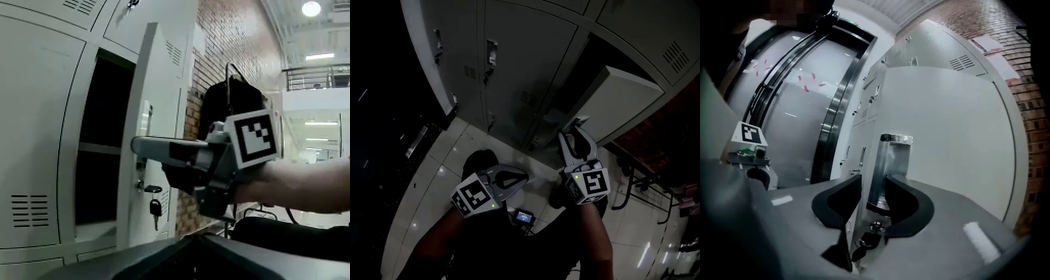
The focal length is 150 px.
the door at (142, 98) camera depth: 22.6cm
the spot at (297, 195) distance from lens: 16.8cm
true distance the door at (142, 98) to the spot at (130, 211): 16.0cm
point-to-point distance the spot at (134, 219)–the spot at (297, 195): 24.4cm
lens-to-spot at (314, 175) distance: 16.4cm
